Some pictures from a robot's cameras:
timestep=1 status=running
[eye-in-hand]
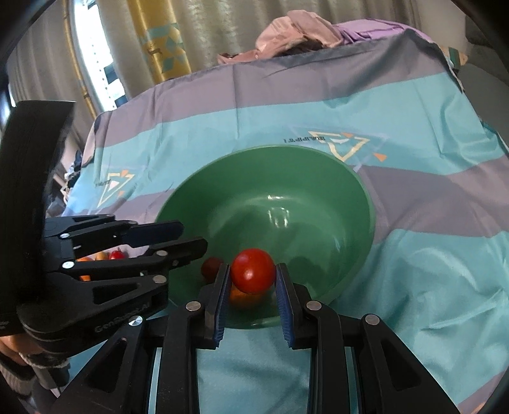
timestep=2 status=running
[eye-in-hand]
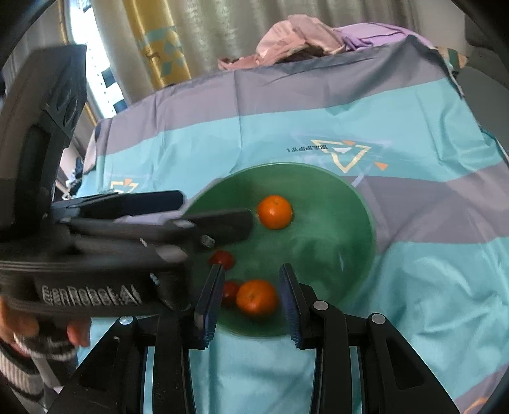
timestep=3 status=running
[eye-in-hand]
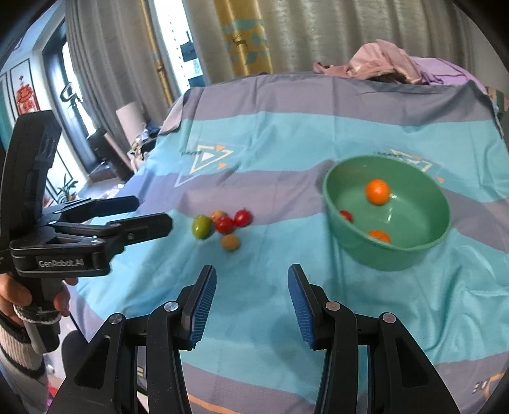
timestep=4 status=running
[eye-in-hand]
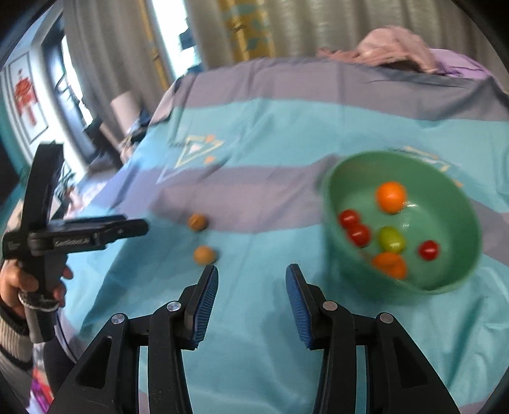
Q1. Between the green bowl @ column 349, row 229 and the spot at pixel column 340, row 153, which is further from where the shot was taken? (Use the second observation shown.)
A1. Looks like the spot at pixel column 340, row 153.

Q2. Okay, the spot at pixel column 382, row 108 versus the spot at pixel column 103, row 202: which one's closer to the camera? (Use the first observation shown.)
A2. The spot at pixel column 382, row 108 is closer.

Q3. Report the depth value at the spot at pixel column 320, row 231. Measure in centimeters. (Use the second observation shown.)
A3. About 24.0 cm.

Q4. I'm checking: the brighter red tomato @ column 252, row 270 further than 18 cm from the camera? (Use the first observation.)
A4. no

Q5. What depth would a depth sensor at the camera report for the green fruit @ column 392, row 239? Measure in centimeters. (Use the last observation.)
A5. Roughly 18.0 cm from the viewpoint.

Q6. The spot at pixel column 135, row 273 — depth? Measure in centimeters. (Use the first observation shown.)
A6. 9.0 cm.

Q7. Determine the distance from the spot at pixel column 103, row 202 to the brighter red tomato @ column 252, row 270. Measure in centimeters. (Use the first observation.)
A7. Straight line: 49.8 cm.

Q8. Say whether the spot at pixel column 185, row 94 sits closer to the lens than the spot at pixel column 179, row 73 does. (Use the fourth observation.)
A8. yes

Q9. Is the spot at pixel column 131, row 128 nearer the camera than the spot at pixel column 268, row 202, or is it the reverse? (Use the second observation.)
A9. The closer one is the spot at pixel column 268, row 202.

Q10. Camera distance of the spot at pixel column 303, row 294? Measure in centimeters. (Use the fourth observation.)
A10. It's 8.3 cm away.

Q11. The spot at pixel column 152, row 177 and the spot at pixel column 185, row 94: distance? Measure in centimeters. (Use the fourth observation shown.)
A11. About 32.6 cm.

